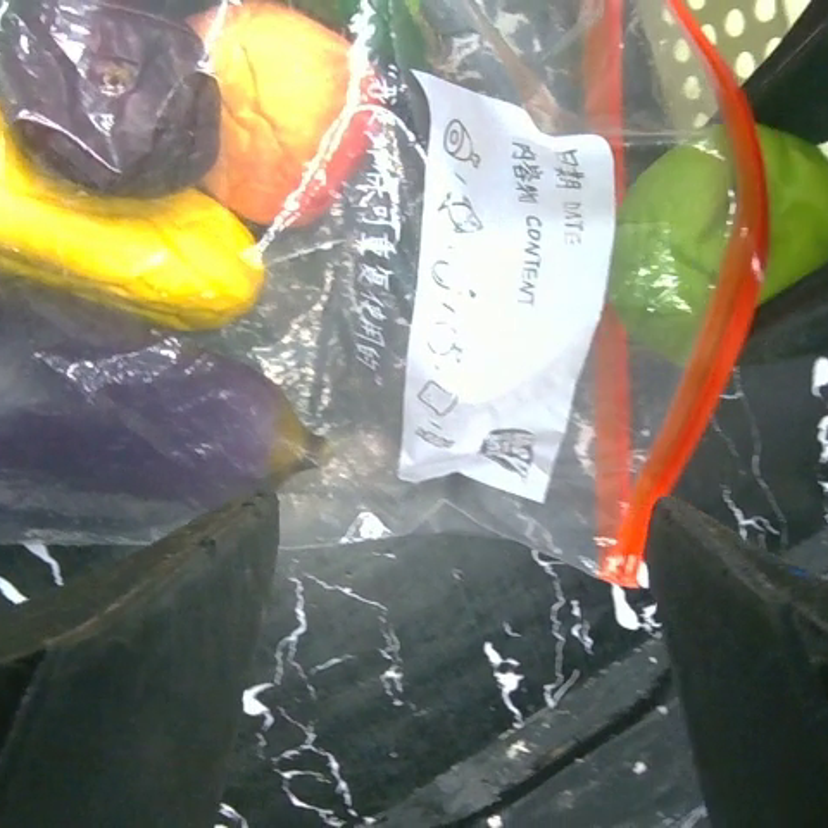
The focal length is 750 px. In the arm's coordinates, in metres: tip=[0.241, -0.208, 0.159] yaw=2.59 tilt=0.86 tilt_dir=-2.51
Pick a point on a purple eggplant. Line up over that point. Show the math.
Purple eggplant: at (106, 85)
Going straight down, the gripper lands at: (335, 444)
Error right in the picture: about -0.064 m
Error up in the picture: about 0.098 m
Picture right, in the arm's axes = (cos(yaw), sin(yaw)) = (cos(2.59), sin(2.59)) = (-0.852, 0.524)
Picture up, in the arm's axes = (-sin(yaw), cos(yaw)) = (-0.524, -0.852)
Move = error right * picture right + error up * picture up = -0.064 * (-0.852, 0.524) + 0.098 * (-0.524, -0.852) = (0.003, -0.117) m
Goal = tip + move = (0.241, -0.208) + (0.003, -0.117) = (0.244, -0.325) m
Length of the move = sqrt(0.003^2 + (-0.117)^2) = 0.117 m
Already lined up (within 0.02 m)? 0.117 >= 0.02, so no
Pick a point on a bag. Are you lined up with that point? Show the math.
Bag: at (197, 250)
Going straight down, the gripper lands at: (335, 444)
Error right in the picture: about -0.042 m
Error up in the picture: about 0.060 m
Picture right, in the arm's axes = (cos(yaw), sin(yaw)) = (cos(2.59), sin(2.59)) = (-0.852, 0.524)
Picture up, in the arm's axes = (-sin(yaw), cos(yaw)) = (-0.524, -0.852)
Move = error right * picture right + error up * picture up = -0.042 * (-0.852, 0.524) + 0.060 * (-0.524, -0.852) = (0.004, -0.073) m
Goal = tip + move = (0.241, -0.208) + (0.004, -0.073) = (0.245, -0.281) m
Length of the move = sqrt(0.004^2 + (-0.073)^2) = 0.073 m
Lined up (within 0.02 m)? 0.073 >= 0.02, so no
